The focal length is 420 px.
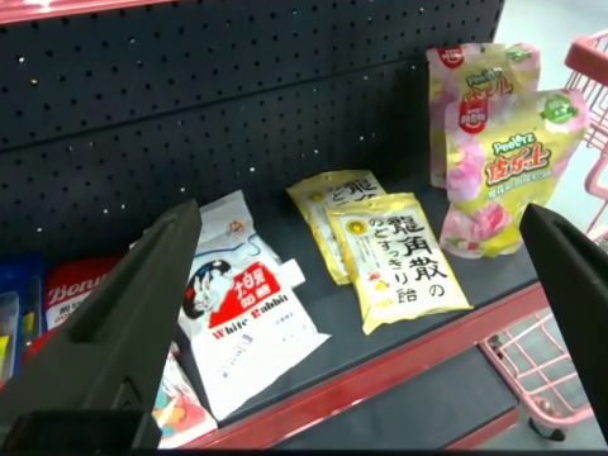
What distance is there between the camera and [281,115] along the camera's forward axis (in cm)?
54.4

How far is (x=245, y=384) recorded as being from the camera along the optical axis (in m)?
0.419

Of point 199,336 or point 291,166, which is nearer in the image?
point 199,336

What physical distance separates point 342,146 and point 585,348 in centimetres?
53.6

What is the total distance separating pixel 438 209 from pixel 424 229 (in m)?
0.059

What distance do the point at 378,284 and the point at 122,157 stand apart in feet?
1.084

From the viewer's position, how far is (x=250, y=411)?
0.412m

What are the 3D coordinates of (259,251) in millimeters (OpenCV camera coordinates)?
(-50, 28, 486)

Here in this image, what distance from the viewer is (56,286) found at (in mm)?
512

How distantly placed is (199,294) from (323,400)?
0.173m

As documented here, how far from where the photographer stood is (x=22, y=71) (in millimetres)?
409

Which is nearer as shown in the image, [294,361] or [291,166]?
[294,361]

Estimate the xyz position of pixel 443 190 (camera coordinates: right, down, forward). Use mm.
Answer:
(210, -55, 608)

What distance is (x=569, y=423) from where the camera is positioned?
743 millimetres

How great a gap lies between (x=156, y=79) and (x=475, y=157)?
13.98 inches

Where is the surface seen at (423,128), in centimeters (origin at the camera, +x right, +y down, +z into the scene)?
(18.9, -15.5, 64.4)

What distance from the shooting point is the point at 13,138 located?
0.441 metres

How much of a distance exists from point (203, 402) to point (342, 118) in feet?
1.295

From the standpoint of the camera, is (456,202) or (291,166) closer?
(456,202)

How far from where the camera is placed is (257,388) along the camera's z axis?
41.9cm

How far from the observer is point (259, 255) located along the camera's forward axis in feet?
1.585
